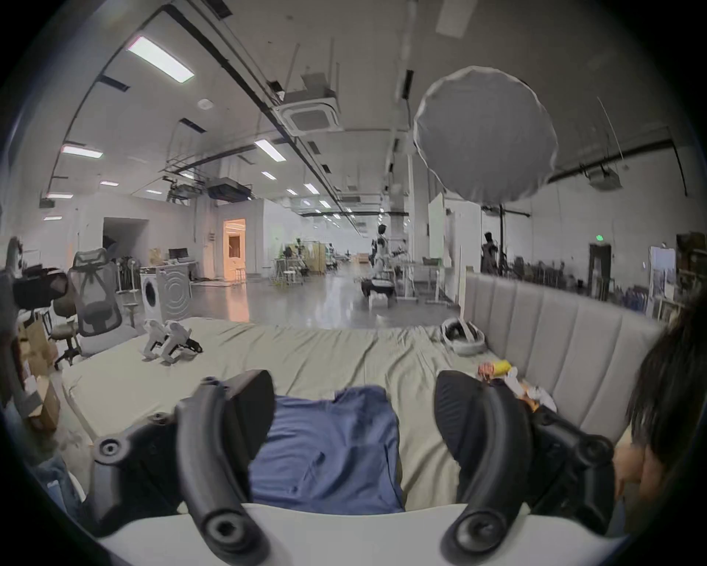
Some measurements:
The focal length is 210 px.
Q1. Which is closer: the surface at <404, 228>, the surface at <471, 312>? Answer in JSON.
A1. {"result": "surface at <471, 312>"}

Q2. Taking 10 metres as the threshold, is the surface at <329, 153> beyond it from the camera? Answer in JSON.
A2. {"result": false}

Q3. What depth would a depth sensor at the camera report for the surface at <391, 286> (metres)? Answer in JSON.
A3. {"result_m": 4.30}

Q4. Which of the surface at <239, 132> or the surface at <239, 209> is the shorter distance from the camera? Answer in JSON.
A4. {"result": "surface at <239, 132>"}

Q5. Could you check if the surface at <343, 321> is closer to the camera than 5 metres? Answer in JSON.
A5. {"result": true}

